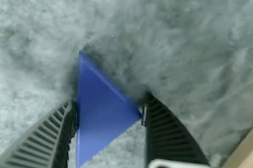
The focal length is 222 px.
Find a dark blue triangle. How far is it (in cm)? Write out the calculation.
Position in the image: (98, 113)
Endpoints: (78, 109), (139, 110)
Size in the image = sqrt((139 - 78)^2 + (110 - 109)^2) = 61 px
Actual size ≈ 3.3 cm
Distance = focal length * actual size / size in the image = 222 * 3.3 / 61 = 12.0 cm
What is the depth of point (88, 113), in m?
0.12
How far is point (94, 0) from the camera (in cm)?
9.8
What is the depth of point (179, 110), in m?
0.12
